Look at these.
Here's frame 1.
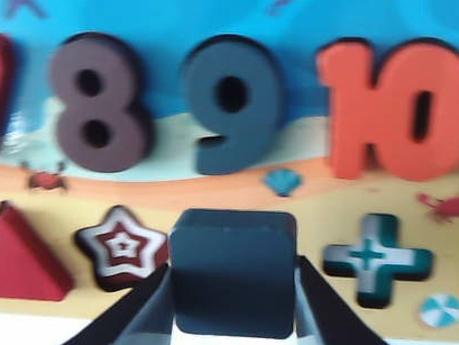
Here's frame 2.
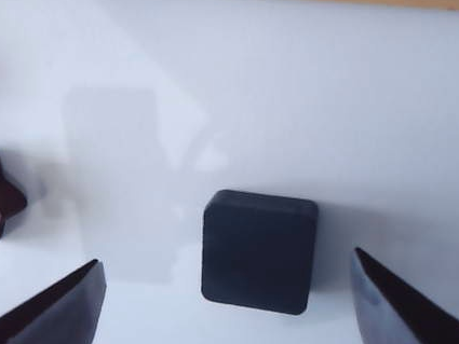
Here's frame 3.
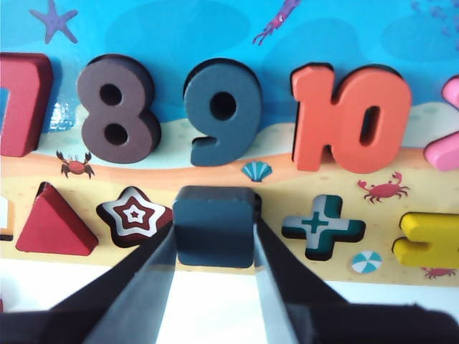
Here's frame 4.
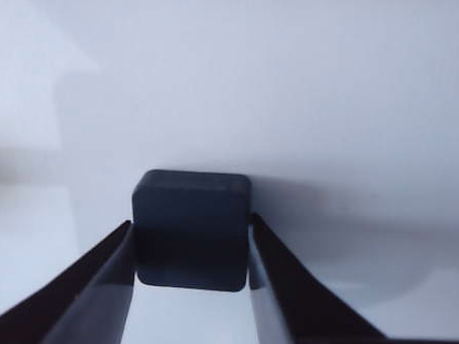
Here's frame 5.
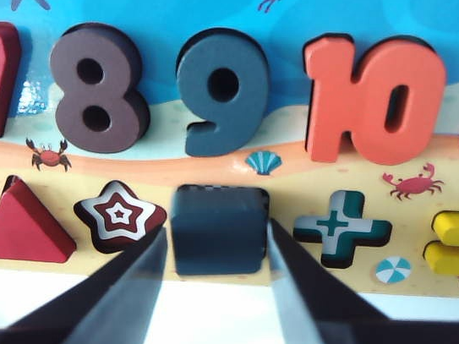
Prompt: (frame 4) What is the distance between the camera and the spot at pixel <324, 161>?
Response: 5.0 in

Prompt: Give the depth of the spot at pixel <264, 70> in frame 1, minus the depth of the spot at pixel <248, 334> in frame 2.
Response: -1.0 in

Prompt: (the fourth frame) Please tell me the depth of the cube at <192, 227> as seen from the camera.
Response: 4.9 in

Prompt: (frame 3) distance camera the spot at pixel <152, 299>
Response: 4.0 in

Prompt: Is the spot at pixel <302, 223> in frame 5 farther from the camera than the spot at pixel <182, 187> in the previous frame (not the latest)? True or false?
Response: True

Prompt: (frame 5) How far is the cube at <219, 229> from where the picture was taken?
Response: 4.9 in

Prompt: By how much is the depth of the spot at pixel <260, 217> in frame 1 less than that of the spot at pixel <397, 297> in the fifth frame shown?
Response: 1.1 in

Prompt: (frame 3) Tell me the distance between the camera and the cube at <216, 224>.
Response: 4.9 in

